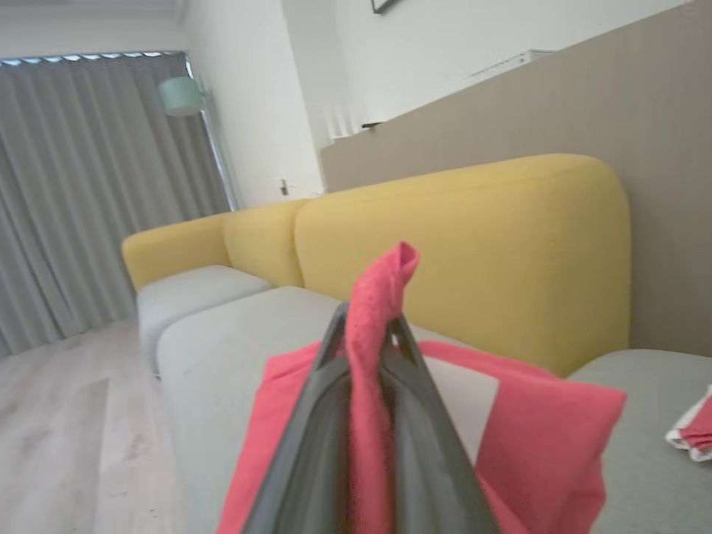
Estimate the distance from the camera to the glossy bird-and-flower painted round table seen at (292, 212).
glossy bird-and-flower painted round table not found
